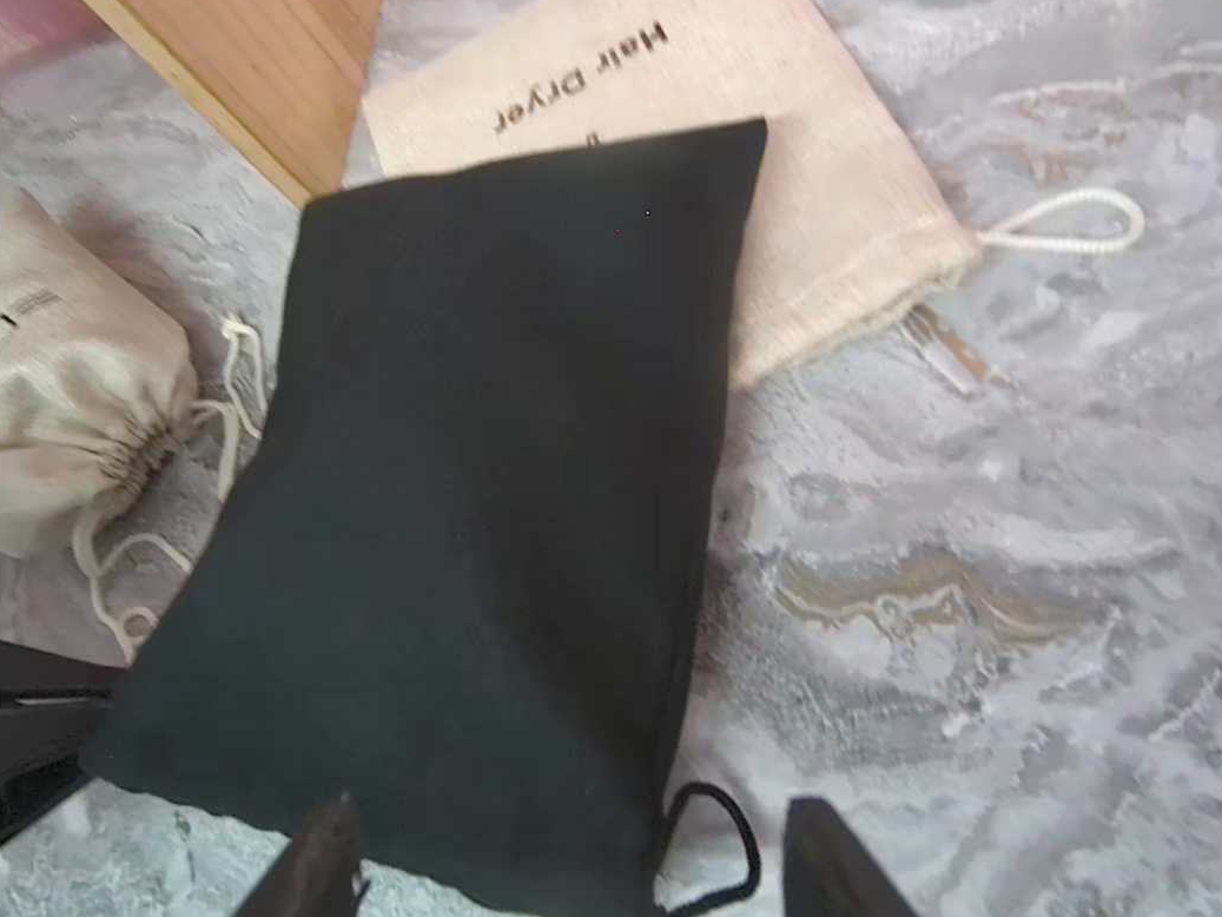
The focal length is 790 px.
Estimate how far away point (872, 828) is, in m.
0.212
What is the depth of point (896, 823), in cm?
21.0
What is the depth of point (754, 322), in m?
0.284
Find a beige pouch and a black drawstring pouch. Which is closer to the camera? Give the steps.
Beige pouch: at (679, 38), depth ≈ 35.9 cm
Black drawstring pouch: at (420, 647), depth ≈ 22.2 cm
Comparison: 22.2 < 35.9
Answer: black drawstring pouch
